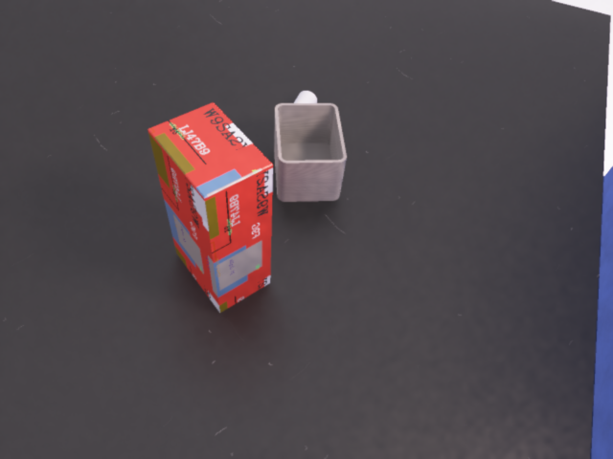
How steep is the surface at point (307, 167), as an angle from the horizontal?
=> 89 deg
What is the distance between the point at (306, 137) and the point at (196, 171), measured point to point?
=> 11 in
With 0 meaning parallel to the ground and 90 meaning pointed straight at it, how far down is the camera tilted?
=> 53 deg
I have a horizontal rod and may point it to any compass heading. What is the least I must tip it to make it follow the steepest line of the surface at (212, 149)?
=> 0 deg
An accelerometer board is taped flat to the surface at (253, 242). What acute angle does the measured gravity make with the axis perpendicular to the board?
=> 90 deg
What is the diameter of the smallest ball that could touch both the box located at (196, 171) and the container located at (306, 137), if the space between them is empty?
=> 3 in
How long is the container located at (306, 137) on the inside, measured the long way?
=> 3 in
